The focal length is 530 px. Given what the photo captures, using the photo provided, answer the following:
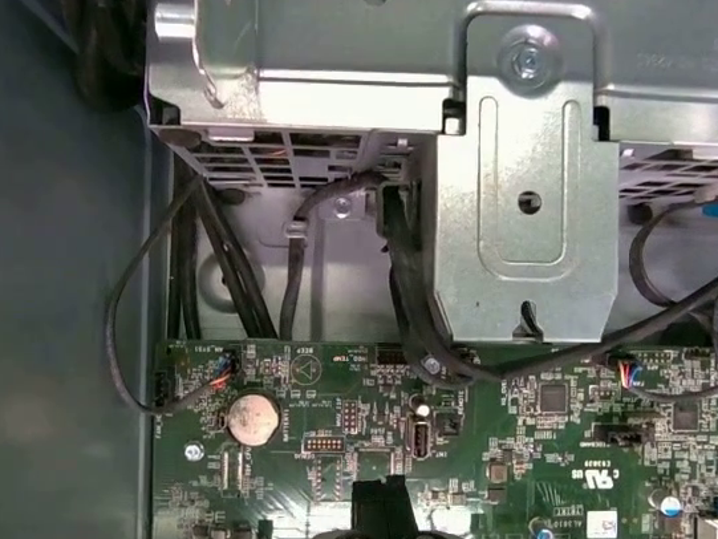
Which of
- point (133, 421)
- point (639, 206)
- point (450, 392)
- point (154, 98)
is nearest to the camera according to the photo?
point (154, 98)

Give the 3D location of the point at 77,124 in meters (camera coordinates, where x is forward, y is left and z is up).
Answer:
(0.145, 0.078, 0.040)

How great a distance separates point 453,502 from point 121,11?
203 millimetres

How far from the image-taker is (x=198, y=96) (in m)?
0.132

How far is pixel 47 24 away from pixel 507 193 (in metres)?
0.122

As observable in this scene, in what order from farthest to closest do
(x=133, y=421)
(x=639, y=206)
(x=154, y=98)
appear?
(x=639, y=206) > (x=133, y=421) > (x=154, y=98)

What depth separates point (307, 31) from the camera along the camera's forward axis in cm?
13.3

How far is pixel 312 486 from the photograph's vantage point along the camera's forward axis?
209mm

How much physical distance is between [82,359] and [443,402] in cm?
13.5

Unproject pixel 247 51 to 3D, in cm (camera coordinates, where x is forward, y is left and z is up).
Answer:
(11.7, 2.5, 4.8)

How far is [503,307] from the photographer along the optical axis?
5.27 inches

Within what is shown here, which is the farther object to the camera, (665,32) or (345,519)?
(345,519)

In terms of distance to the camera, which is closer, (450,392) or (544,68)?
(544,68)

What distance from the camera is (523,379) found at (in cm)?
21.7

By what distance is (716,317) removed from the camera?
0.215 m

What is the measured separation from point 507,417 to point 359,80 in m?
0.149

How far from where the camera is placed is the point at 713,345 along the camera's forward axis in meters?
0.225

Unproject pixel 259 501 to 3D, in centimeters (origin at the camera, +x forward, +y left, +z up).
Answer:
(20.7, 4.0, -9.3)

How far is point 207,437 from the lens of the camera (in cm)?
20.7

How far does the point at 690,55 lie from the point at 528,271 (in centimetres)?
7.2

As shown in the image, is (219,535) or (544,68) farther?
(219,535)

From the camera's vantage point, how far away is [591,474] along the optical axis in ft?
0.714

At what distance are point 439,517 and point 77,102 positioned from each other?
0.196m
